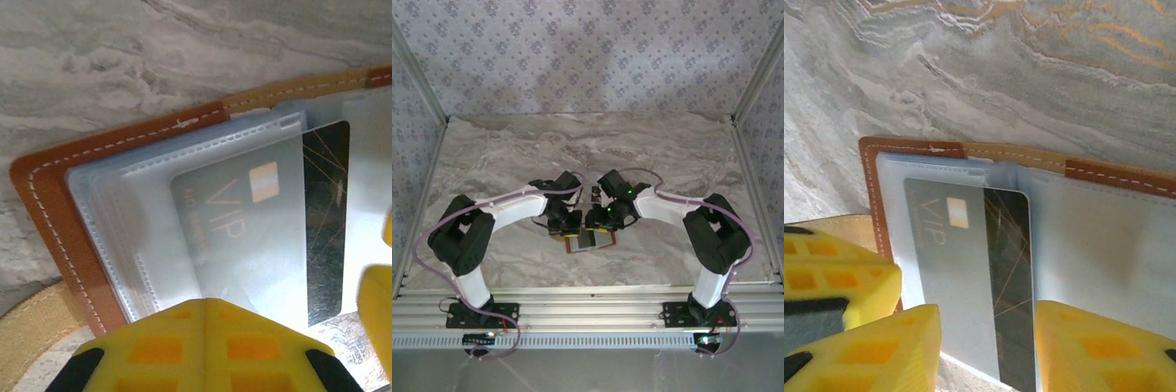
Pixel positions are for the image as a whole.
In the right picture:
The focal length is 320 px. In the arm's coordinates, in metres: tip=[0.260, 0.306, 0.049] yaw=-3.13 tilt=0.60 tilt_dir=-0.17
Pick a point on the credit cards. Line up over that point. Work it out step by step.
Credit cards: at (968, 278)
Going straight down, the gripper lands at: (1027, 275)
Error right in the image ≈ -0.026 m
Error up in the image ≈ -0.011 m
Image right, in the arm's axes = (cos(yaw), sin(yaw)) = (cos(-3.13), sin(-3.13)) = (-1.000, -0.012)
Image up, in the arm's axes = (-sin(yaw), cos(yaw)) = (0.012, -1.000)
Move = error right * image right + error up * image up = -0.026 * (-1.000, -0.012) + (-0.011) * (0.012, -1.000) = (0.026, 0.011) m
Target = tip + move = (0.260, 0.306) + (0.026, 0.011) = (0.286, 0.317) m
Length of the move = sqrt(0.026^2 + 0.011^2) = 0.028 m
Lined up to begin with (within 0.02 m)? 0.028 >= 0.02, so no
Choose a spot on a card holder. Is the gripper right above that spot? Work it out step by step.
Card holder: at (1130, 246)
Going straight down, the gripper lands at: (1027, 275)
Error right in the image ≈ 0.031 m
Error up in the image ≈ 0.018 m
Image right, in the arm's axes = (cos(yaw), sin(yaw)) = (cos(-3.13), sin(-3.13)) = (-1.000, -0.012)
Image up, in the arm's axes = (-sin(yaw), cos(yaw)) = (0.012, -1.000)
Move = error right * image right + error up * image up = 0.031 * (-1.000, -0.012) + 0.018 * (0.012, -1.000) = (-0.031, -0.018) m
Target = tip + move = (0.260, 0.306) + (-0.031, -0.018) = (0.229, 0.288) m
Length of the move = sqrt((-0.031)^2 + (-0.018)^2) = 0.036 m
Lined up (within 0.02 m)? 0.036 >= 0.02, so no
